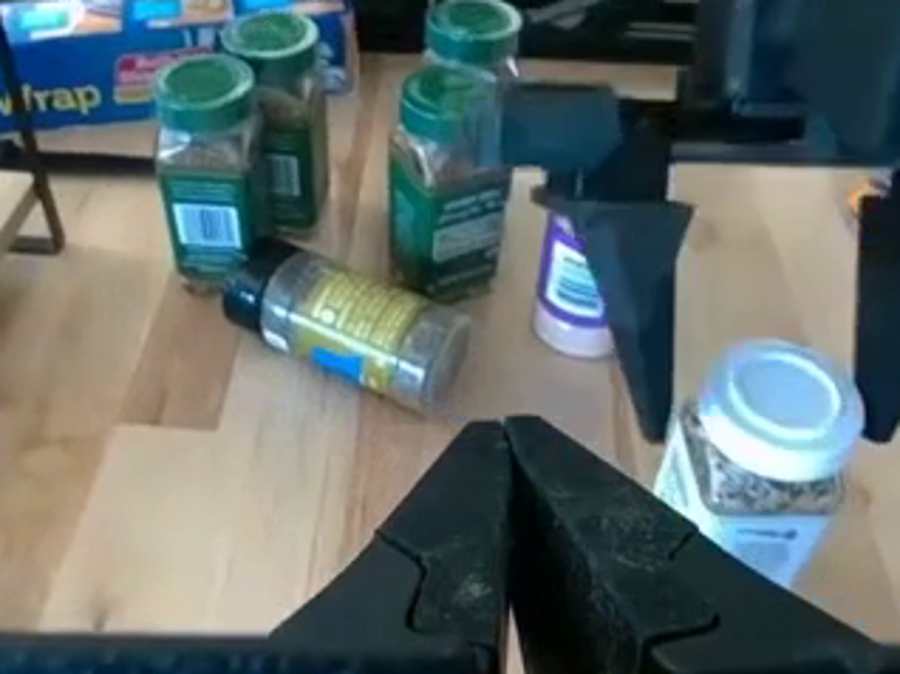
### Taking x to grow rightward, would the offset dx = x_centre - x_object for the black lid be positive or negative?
positive

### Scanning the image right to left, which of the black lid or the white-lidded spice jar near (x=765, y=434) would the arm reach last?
the black lid

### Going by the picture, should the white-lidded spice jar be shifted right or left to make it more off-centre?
right

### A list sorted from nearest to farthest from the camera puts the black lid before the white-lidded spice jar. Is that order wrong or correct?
wrong

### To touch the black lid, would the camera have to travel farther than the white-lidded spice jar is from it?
yes

